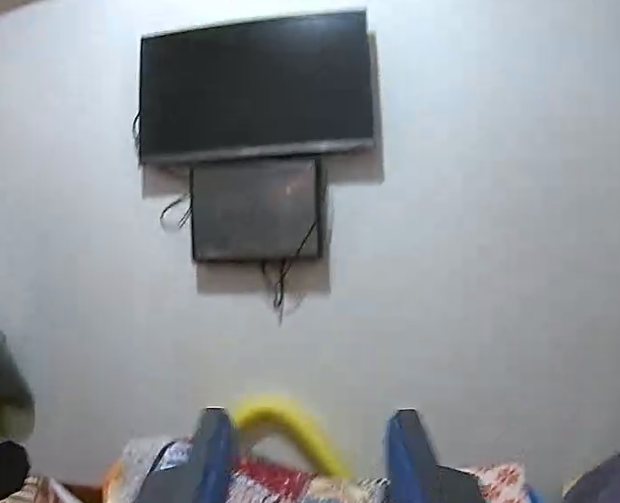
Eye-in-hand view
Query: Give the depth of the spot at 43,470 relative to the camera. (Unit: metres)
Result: 1.79 m
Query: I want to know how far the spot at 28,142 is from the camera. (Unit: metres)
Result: 1.79 m
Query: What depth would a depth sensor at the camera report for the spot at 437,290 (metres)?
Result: 1.59 m
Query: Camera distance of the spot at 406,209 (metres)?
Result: 1.60 m
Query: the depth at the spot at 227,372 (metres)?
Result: 1.68 m
